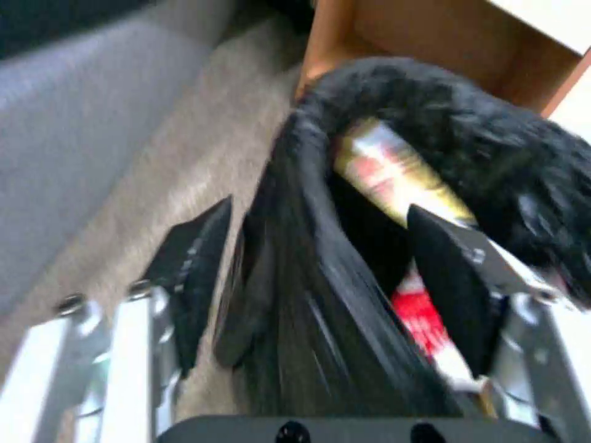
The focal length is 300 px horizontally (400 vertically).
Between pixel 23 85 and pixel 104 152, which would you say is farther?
pixel 104 152

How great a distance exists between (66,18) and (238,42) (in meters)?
0.52

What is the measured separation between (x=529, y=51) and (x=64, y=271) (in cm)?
84.4

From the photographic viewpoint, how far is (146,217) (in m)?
0.42

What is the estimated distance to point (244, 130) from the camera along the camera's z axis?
0.58m

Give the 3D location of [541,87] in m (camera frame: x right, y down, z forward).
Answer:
(0.406, -0.164, 0.489)

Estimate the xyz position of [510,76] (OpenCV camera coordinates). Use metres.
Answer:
(0.476, -0.238, 0.656)

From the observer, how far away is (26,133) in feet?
0.82

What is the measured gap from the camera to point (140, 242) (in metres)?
0.40

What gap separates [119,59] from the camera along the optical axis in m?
0.33

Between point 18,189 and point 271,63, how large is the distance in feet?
1.88

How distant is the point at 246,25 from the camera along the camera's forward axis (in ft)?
2.58

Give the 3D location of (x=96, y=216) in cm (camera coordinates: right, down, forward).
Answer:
(-25.8, -0.4, 38.9)

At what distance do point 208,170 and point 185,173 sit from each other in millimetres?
37

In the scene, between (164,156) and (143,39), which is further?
(164,156)

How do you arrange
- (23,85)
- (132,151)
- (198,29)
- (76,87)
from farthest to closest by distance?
1. (198,29)
2. (132,151)
3. (76,87)
4. (23,85)

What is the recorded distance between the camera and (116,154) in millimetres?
390

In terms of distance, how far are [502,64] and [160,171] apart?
77.6 centimetres

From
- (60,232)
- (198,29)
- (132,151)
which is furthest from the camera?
(198,29)

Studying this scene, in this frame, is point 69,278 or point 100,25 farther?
point 69,278

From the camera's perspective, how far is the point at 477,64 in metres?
0.73

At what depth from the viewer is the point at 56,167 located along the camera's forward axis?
0.29 m

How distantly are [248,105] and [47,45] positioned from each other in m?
0.40
